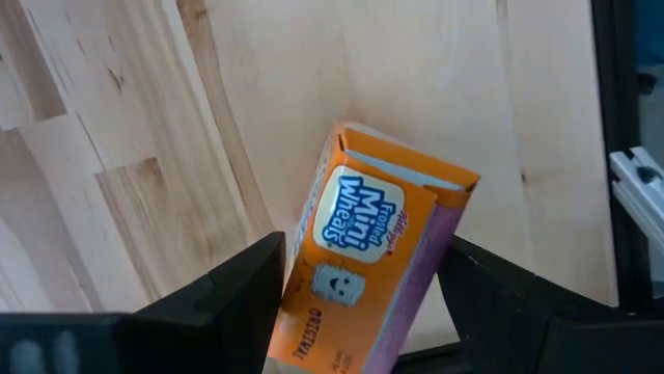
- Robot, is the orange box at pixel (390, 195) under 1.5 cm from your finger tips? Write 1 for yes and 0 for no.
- 0
